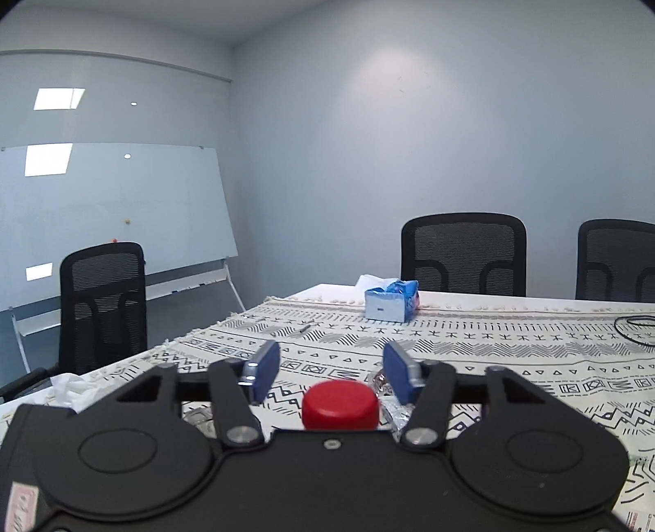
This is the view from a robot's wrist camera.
How far away does the point at (177, 277) sit from the point where this was shot, in centimeters? Roughly is fine. Leave out the unit. 196
How far does the point at (416, 317) lie from the point of view of this shot, in centimeters? Roughly is fine. Leave out the unit. 74
Of the two, the point at (168, 215) and the point at (434, 35), which is closest to the camera? point at (434, 35)
Which has the larger depth value, the point at (84, 221) or the point at (289, 172)? point at (289, 172)
What distance separates the point at (360, 206) from the camera, in centimeters? Roughly is fine. Leave out the unit. 191
Taking depth into account, what's the distance between the point at (84, 221) and the point at (434, 35), in centimeters? Roughly is fine. Leave out the unit. 245
